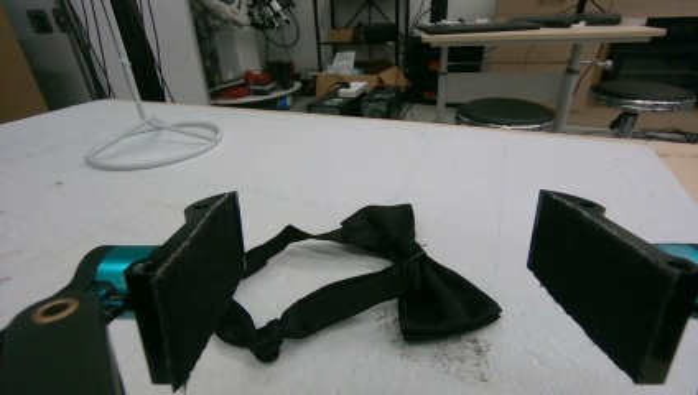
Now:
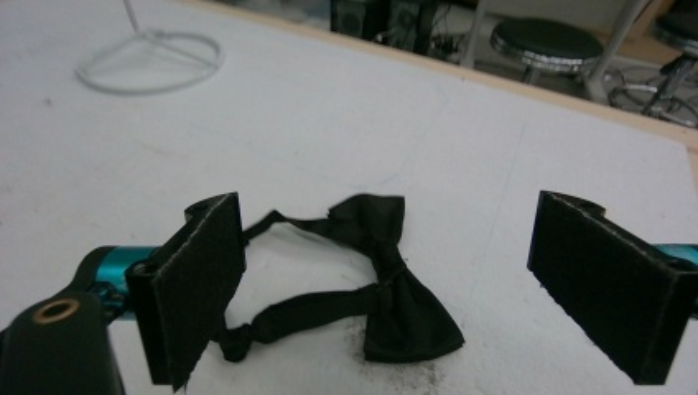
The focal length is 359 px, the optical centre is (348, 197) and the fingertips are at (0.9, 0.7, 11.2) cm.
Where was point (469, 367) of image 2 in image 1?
[513, 335]
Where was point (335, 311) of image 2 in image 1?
[363, 296]
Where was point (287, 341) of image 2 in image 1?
[319, 338]
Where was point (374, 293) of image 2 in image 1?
[402, 270]
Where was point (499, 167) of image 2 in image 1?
[492, 179]
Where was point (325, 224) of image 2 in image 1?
[340, 233]
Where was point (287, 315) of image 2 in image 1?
[315, 305]
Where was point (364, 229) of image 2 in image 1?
[379, 230]
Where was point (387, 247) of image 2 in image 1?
[404, 240]
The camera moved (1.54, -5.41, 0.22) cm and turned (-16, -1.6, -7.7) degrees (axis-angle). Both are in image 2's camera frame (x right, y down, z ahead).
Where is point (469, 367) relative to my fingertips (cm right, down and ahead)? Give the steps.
Same point in image 1: (513, 335)
Lens distortion: small
Without the rotation = (513, 335) rotated by (16, 1.6, 7.7) degrees = (501, 250)
Shift in y = 250 - 367 = -117 px
Pixels from centre = 250 - 197 = 53 px
Depth = (focal length * move down - pixels from centre * move ahead) / shift = (359 * (-5.41) - 53 * 0.22) / (-117) = (-1942.19 - 11.66) / (-117) = -1953.85 / (-117) = 16.7 cm
Right of the camera = (x - centre x) * depth / focal length = (469 - 348) * 16.7 / 359 = 5.6 cm
Down from the camera = (y - centre y) * depth / focal length = (367 - 197) * 16.7 / 359 = 7.9 cm
From the fingertips = (right, down, depth) - fingertips = (5.6, 7.9, 16.7) - (0.9, 0.7, 11.2) = (4.7, 7.2, 5.5) cm
Between the fingers? no
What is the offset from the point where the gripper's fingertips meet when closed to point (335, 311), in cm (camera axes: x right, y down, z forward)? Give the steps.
Same point in image 1: (363, 296)
Lens distortion: small
Without the rotation = (363, 296) rotated by (16, 1.6, 7.7) degrees = (366, 195)
Shift in y = 195 - 311 = -116 px
Pixels from centre = 195 - 197 = -2 px
Depth = (focal length * move down - pixels from centre * move ahead) / shift = (359 * (-5.41) - (-2) * 0.22) / (-116) = (-1942.19 - (-0.44)) / (-116) = -1941.75 / (-116) = 16.7 cm
Right of the camera = (x - centre x) * depth / focal length = (335 - 348) * 16.7 / 359 = -0.6 cm
Down from the camera = (y - centre y) * depth / focal length = (311 - 197) * 16.7 / 359 = 5.3 cm
From the fingertips = (right, down, depth) - fingertips = (-0.6, 5.3, 16.7) - (0.9, 0.7, 11.2) = (-1.5, 4.6, 5.5) cm
Between the fingers? no
